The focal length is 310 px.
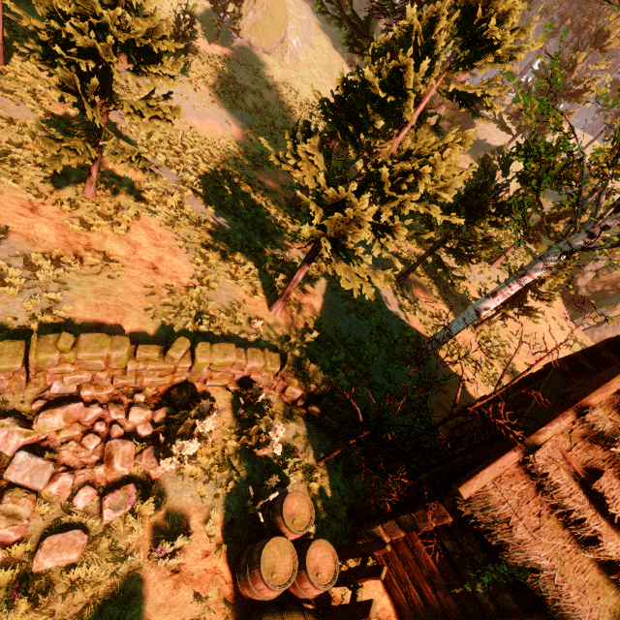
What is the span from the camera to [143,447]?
17.5 ft

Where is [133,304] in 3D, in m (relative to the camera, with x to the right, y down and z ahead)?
(-4.15, -0.13, 7.29)

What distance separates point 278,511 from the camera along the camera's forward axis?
204 inches

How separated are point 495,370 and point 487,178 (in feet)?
33.2

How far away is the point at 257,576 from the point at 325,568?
3.74ft

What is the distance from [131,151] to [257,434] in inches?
291

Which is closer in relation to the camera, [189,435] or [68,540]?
[68,540]

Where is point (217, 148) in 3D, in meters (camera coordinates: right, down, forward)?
(-5.75, -10.03, 19.28)

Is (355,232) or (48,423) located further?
(355,232)

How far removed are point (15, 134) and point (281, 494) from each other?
11963mm

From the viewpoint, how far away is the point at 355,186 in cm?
575

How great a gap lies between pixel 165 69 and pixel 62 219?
4.43 meters

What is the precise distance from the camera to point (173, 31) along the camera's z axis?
1920 centimetres

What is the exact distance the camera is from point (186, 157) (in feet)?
50.3

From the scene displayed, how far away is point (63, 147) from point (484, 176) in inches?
594

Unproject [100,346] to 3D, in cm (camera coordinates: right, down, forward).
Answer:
(-348, 60, 515)

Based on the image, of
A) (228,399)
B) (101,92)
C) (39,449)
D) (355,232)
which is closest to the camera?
(39,449)

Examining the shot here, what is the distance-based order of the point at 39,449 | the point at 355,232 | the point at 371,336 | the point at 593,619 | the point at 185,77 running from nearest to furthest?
the point at 593,619 → the point at 39,449 → the point at 355,232 → the point at 371,336 → the point at 185,77

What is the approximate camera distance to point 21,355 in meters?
4.67

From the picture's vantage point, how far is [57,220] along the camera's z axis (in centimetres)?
775

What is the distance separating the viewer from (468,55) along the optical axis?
614cm

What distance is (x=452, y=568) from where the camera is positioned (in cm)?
530
